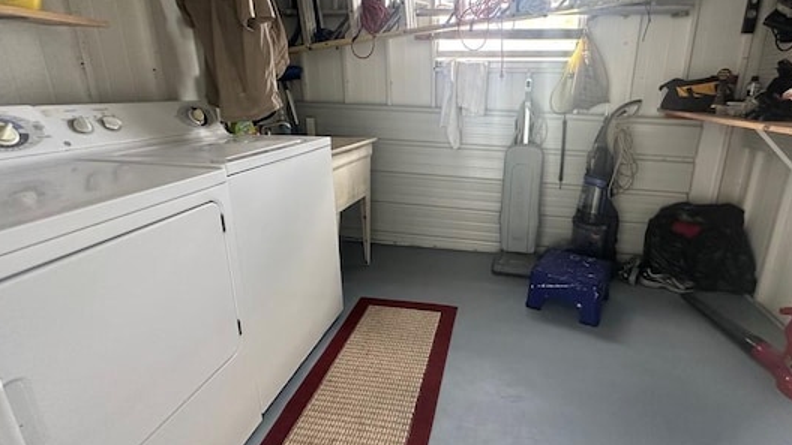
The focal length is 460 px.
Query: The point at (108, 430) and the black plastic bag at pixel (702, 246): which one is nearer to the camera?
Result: The point at (108, 430).
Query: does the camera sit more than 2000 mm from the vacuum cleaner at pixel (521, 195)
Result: yes
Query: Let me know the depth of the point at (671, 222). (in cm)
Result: Its depth is about 237.5 cm.
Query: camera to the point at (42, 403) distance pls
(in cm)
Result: 90.0 cm or so.
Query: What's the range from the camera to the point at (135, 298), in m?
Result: Roughly 1.041 m.
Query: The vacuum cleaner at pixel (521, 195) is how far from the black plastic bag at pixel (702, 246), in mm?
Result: Close to 932 mm.
